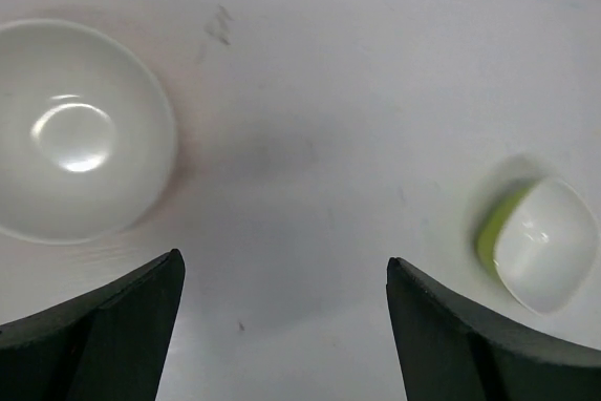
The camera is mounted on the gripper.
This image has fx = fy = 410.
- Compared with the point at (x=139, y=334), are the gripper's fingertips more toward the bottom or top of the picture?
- Top.
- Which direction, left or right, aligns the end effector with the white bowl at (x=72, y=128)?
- Left.
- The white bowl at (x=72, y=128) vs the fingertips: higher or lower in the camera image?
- Higher.
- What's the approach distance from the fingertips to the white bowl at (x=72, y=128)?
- Roughly 125 millimeters.
